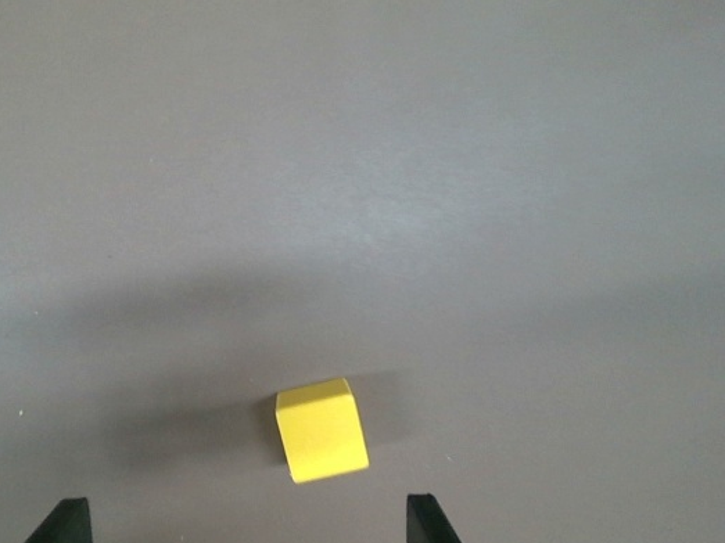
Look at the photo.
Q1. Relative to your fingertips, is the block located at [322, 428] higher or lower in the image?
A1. Higher.

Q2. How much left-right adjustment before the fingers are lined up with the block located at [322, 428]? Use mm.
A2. Right: 36 millimeters.

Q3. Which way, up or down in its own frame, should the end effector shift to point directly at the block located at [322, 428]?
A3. Down.

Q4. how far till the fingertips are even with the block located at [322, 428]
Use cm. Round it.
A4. 18 centimeters.

